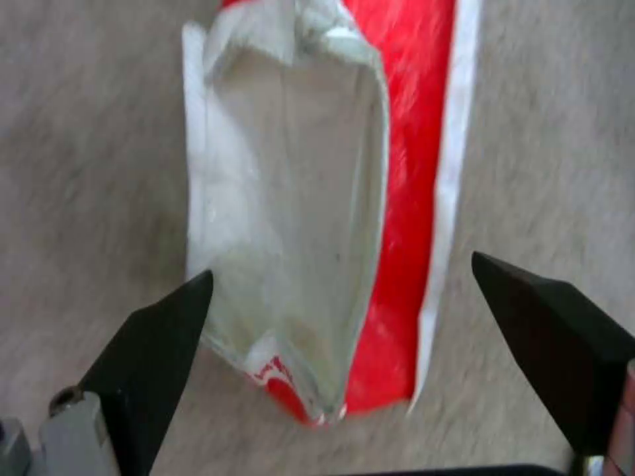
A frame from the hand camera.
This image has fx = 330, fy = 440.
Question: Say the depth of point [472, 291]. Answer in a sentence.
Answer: The camera is 18.3 centimeters from point [472, 291].

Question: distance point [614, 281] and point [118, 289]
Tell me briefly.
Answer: Best guess: 31.6 centimeters.

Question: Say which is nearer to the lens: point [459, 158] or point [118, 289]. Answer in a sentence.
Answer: I'd say point [118, 289].

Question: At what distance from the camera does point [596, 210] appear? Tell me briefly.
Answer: Somewhere near 22.5 centimeters.

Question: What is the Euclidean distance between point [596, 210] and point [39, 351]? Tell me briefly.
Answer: Looks like 31.4 centimeters.

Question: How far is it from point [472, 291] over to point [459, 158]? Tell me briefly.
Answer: Around 5.7 centimeters, point to point.

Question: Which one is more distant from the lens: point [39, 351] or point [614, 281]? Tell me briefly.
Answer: Point [614, 281], by depth.

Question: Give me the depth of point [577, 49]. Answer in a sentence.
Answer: I'd say 20.7 centimeters.

